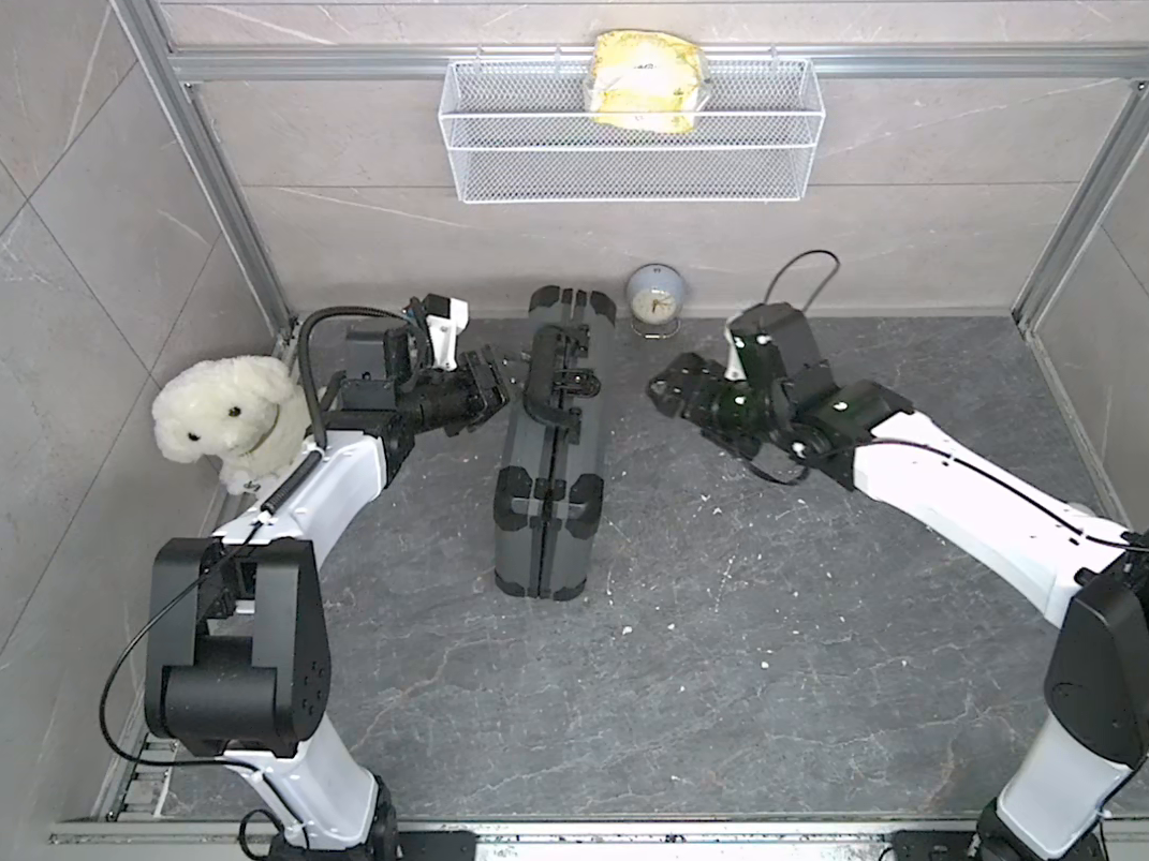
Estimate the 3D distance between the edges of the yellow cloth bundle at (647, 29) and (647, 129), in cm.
10.6
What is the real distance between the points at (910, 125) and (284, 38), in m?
0.79
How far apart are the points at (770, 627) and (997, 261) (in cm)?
68.4
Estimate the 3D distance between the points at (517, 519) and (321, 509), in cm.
24.5
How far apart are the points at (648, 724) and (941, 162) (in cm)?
81.8
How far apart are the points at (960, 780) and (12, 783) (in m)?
0.94
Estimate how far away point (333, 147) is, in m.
1.04
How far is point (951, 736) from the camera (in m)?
0.84
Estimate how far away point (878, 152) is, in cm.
104.9
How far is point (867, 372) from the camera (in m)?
1.17
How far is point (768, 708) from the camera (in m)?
0.86
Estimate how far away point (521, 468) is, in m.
0.79
